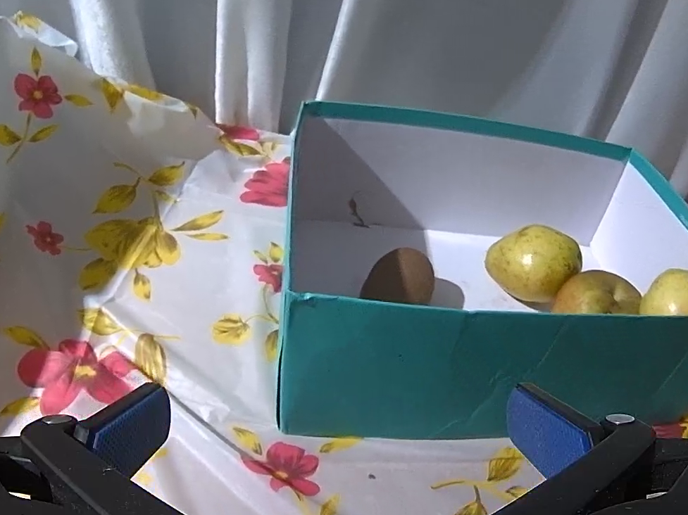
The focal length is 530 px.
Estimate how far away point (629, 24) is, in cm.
45.4
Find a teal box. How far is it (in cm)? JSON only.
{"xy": [379, 177], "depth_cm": 41.4}
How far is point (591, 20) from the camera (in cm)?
45.9
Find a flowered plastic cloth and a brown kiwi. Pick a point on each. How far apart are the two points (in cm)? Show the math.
Flowered plastic cloth: at (24, 235), depth ≈ 33.6 cm
Brown kiwi: at (399, 276), depth ≈ 34.0 cm
Offset across the image ≈ 26.9 cm
Depth offset = 34.0 − 33.6 = 0.4 cm
Total distance = √(offset across the image² + depth offset²) = √(26.9² + 0.4²) = 26.9 cm
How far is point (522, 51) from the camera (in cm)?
49.2
